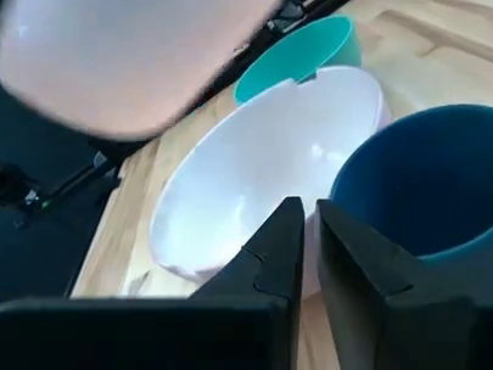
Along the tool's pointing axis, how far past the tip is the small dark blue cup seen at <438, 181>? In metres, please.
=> 0.082 metres
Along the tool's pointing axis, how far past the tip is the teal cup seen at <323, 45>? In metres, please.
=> 0.392 metres
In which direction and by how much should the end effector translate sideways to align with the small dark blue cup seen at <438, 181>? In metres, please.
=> right: 0.071 metres
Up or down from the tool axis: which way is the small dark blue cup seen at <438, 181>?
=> down
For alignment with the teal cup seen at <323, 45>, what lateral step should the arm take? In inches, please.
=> right: 1.9 inches
